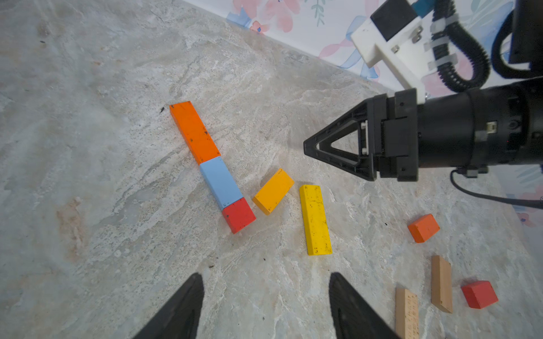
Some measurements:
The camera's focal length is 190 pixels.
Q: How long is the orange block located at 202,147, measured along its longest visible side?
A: 8.7 cm.
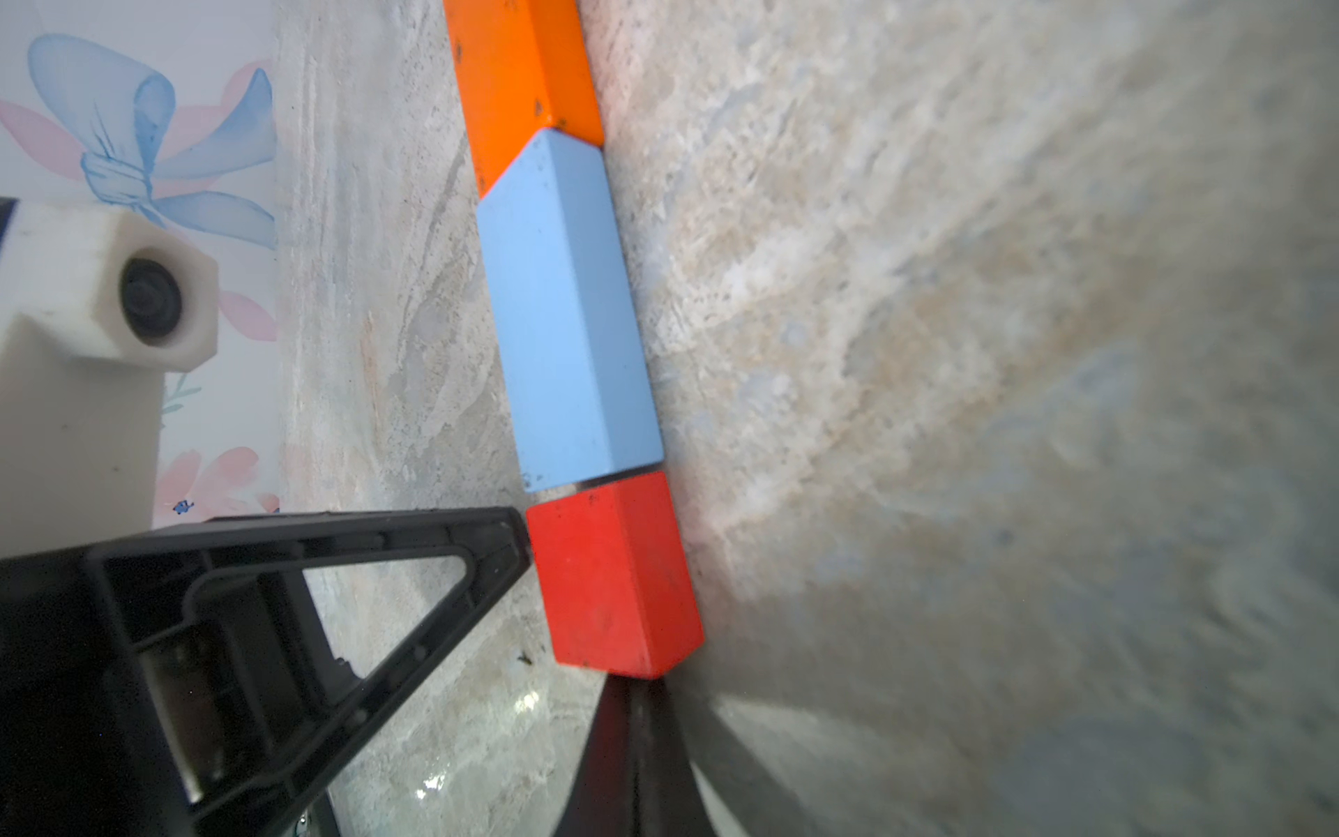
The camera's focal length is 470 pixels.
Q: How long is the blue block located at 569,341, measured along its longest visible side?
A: 6.0 cm.
